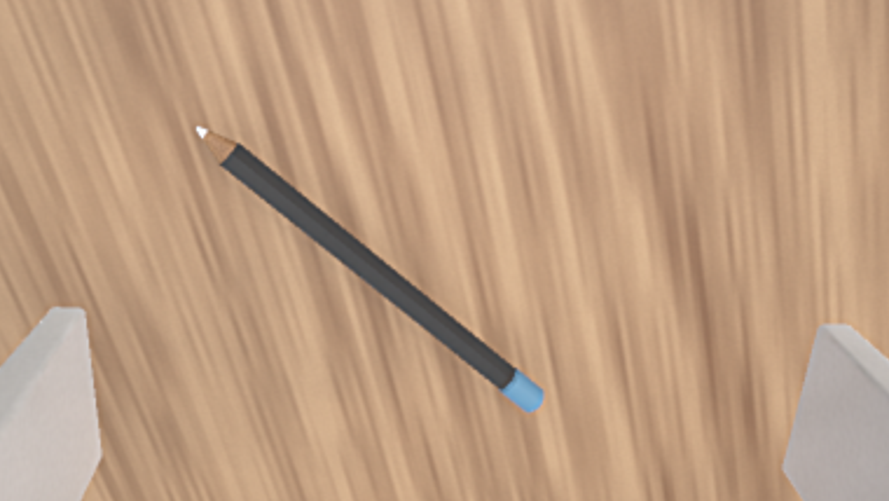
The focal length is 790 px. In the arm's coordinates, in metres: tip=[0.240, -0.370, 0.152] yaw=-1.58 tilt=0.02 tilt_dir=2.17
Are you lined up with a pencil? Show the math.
Pencil: at (373, 270)
Going straight down, the gripper lands at: (422, 112)
Error right in the image ~ -0.012 m
Error up in the image ~ -0.041 m
Image right, in the arm's axes = (cos(yaw), sin(yaw)) = (cos(-1.58), sin(-1.58)) = (-0.009, -1.000)
Image up, in the arm's axes = (-sin(yaw), cos(yaw)) = (1.000, -0.009)
Move = error right * image right + error up * image up = -0.012 * (-0.009, -1.000) + (-0.041) * (1.000, -0.009) = (-0.041, 0.012) m
Goal = tip + move = (0.240, -0.370) + (-0.041, 0.012) = (0.199, -0.358) m
Distance to move = sqrt((-0.041)**2 + 0.012**2) = 0.043 m
Lined up (within 0.02 m)? 0.043 >= 0.02, so no
